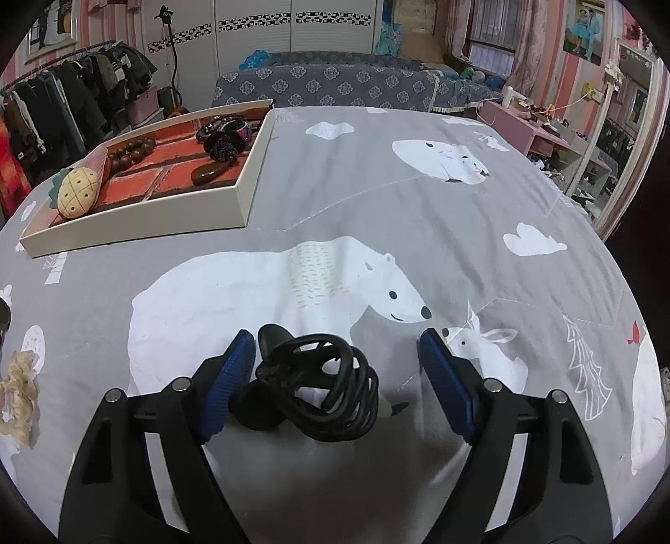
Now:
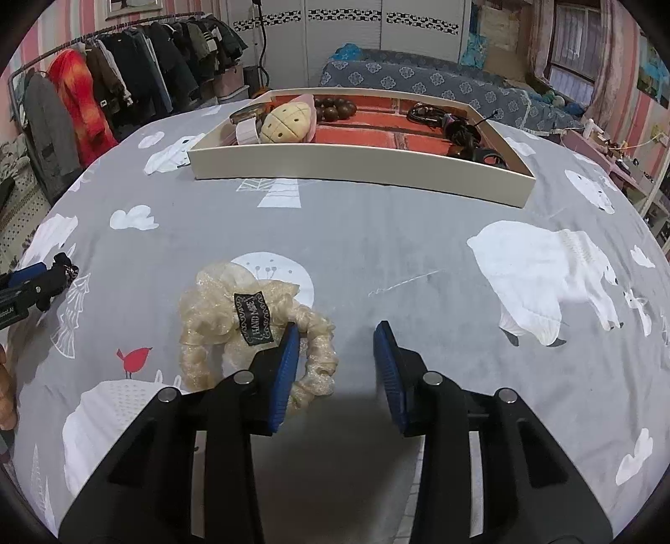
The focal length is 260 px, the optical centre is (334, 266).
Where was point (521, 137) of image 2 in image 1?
[351, 117]
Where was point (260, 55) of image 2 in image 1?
[172, 75]
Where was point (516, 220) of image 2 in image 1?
[219, 250]
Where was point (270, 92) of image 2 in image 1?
[101, 146]
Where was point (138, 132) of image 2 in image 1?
[27, 199]
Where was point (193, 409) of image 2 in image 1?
on the gripper
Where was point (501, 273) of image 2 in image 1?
[147, 337]
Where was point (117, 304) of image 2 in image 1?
out of view
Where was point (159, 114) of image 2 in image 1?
[73, 156]
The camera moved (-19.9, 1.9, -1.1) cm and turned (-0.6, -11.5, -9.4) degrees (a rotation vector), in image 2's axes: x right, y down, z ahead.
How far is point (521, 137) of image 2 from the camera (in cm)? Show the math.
Match in image 1: (351, 117)
Lens distortion: too large to triangulate
Depth by eye ≈ 31.8 cm
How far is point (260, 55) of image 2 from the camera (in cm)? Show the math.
Match in image 1: (172, 75)
Lens distortion: too large to triangulate
Depth by eye ≈ 229.6 cm
